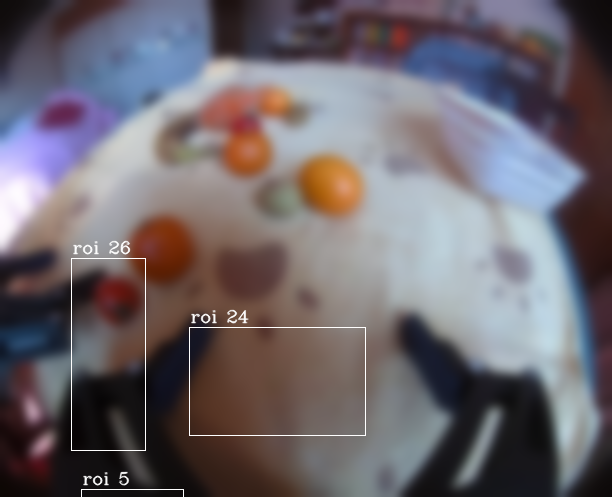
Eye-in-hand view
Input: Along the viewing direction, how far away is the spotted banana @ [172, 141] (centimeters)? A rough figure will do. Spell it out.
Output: nineteen centimetres
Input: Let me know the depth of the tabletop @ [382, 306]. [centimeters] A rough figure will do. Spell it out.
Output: eleven centimetres
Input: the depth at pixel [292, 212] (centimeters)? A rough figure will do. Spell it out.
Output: fifteen centimetres
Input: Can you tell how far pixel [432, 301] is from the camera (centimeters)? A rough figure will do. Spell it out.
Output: twelve centimetres
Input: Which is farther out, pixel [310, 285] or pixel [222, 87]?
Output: pixel [222, 87]
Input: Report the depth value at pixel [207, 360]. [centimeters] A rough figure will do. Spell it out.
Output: ten centimetres
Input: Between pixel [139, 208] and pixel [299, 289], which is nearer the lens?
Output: pixel [299, 289]
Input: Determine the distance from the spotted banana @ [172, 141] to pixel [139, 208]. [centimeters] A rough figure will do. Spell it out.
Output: eight centimetres
